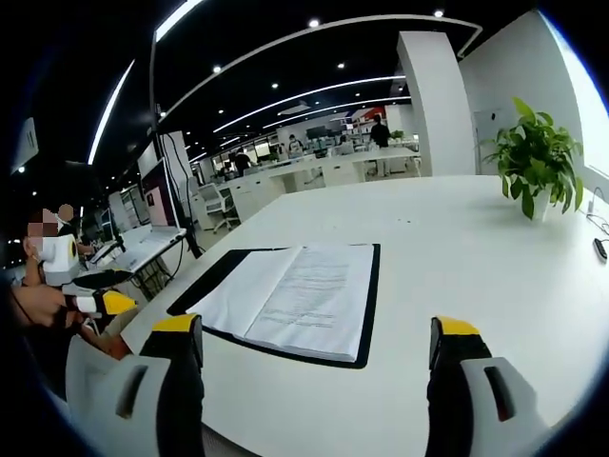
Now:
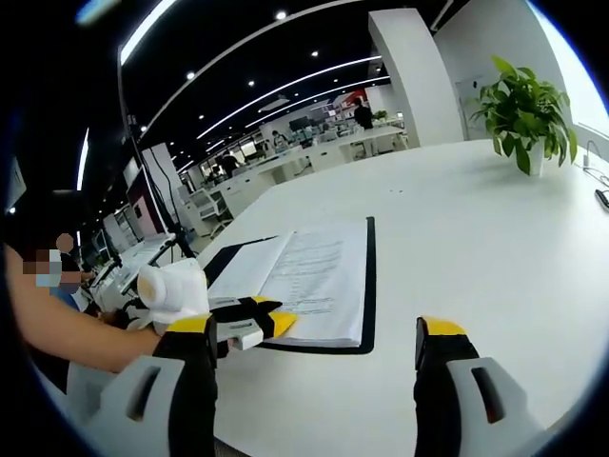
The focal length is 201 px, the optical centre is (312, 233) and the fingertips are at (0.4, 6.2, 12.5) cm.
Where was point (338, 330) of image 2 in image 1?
[337, 346]
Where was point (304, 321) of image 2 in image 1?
[306, 332]
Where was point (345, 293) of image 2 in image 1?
[347, 313]
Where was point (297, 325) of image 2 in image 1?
[300, 335]
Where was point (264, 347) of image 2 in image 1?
[267, 353]
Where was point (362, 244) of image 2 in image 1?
[366, 269]
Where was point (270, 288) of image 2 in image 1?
[277, 297]
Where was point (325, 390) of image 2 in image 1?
[321, 396]
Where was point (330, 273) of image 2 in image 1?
[335, 292]
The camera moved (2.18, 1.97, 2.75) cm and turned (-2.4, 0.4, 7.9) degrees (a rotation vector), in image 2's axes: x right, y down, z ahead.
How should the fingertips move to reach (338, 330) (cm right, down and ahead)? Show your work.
Same point in image 1: (337, 346)
Lens distortion: too large to triangulate
Depth by eye ≈ 21.7 cm
Right of the camera ≈ 3.0 cm
Down from the camera ≈ 11.6 cm
From the fingertips = (right, down, depth) - fingertips = (3.0, 11.6, 21.7) - (0.4, 6.2, 12.5) = (2.6, 5.4, 9.2) cm
Would the fingertips close on that exact spot? no
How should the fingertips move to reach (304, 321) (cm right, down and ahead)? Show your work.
Same point in image 1: (306, 332)
Lens distortion: too large to triangulate
Depth by eye ≈ 24.9 cm
Right of the camera ≈ -1.2 cm
Down from the camera ≈ 11.7 cm
From the fingertips = (right, down, depth) - fingertips = (-1.2, 11.7, 24.9) - (0.4, 6.2, 12.5) = (-1.6, 5.5, 12.4) cm
Would the fingertips close on that exact spot? no
